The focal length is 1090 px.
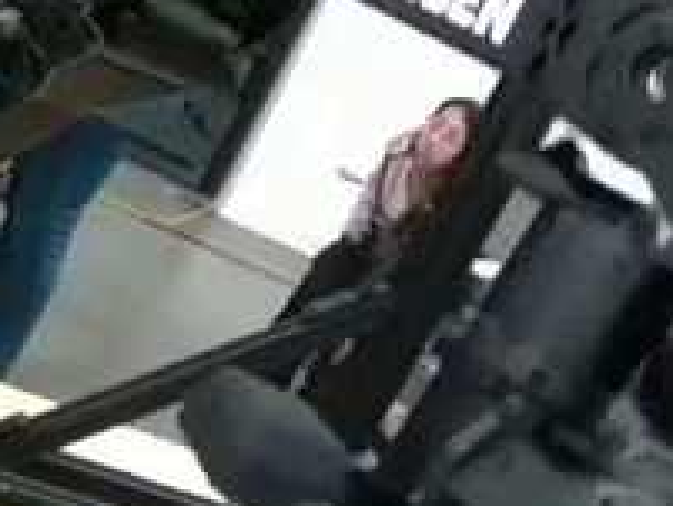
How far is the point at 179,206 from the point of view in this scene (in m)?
5.00

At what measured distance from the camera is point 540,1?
39.5cm

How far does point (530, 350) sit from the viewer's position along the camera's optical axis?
0.35m

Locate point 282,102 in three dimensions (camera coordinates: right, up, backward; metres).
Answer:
(-0.233, 0.660, -4.949)

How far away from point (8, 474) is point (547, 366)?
0.48 meters

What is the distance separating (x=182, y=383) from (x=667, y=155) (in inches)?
17.16

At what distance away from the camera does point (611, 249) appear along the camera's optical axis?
0.35m

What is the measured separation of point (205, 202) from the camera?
503.8 cm

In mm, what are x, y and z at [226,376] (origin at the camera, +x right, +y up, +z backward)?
(-37, -43, -367)

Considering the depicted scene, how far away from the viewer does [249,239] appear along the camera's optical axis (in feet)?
16.44

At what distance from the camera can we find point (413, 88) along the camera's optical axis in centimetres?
494.3

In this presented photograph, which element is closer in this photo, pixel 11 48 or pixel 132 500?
pixel 11 48

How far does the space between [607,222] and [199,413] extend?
0.15 meters

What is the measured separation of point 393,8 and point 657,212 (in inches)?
5.54

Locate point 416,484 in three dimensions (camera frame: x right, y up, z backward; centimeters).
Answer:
(2.7, -7.8, -35.9)

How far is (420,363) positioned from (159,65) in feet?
1.03

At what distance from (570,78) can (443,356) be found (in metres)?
0.10

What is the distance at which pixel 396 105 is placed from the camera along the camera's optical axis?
495.5 cm

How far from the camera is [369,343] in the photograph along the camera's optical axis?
2.396ft
